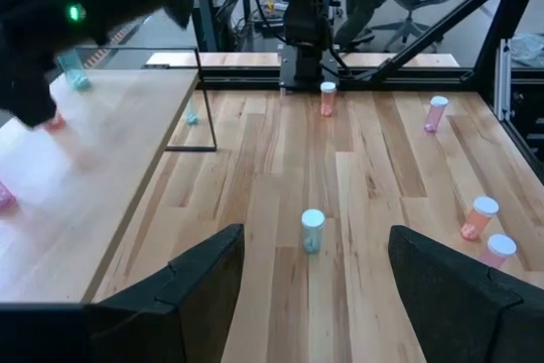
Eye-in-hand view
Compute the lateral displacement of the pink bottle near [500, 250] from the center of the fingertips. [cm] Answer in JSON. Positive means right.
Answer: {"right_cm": 20.9}
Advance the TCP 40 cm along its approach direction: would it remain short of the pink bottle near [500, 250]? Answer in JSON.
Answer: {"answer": false}
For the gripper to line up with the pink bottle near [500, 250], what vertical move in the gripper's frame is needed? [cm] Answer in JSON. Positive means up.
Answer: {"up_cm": -12.8}
